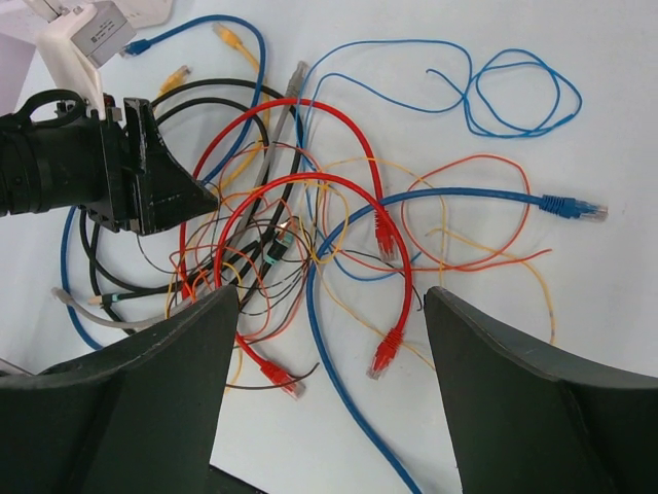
### How far away from the viewer does the point at (624, 64) sit in inches?
12.0 inches.

### Which one is closer up, the point at (56, 195) or the point at (353, 324)?
The point at (56, 195).

### Am I right that the point at (171, 112) is closer to the camera than the point at (432, 152), or not? Return a boolean.
False

### distance camera the point at (591, 29)
Answer in inches.
12.6 inches.

### How far does the point at (620, 32) lie from the point of view of this shot in inches?
12.2 inches.

### Estimate, in the real 3D scene, the distance from the point at (591, 29) to the point at (624, 64). Answer in inches.
1.6 inches.

